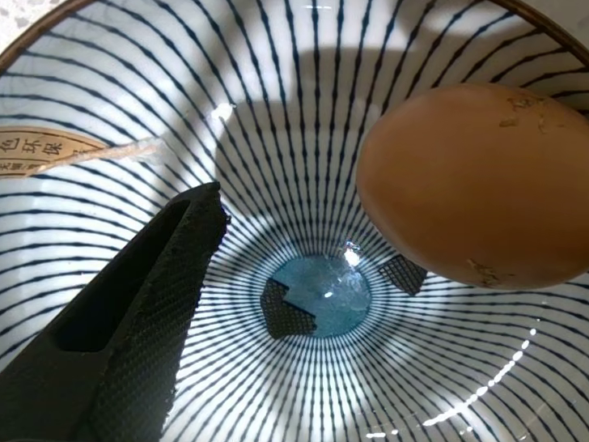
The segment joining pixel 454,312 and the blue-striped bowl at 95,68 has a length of 11.2 cm.
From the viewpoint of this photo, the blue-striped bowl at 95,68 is 11.6 cm away.
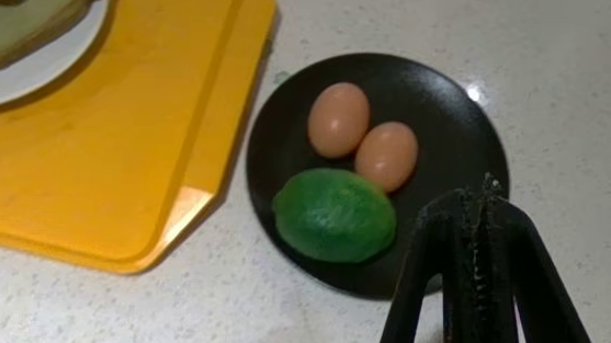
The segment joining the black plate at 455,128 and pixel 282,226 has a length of 16.9 cm.
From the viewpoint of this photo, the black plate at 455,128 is 56.1 cm away.
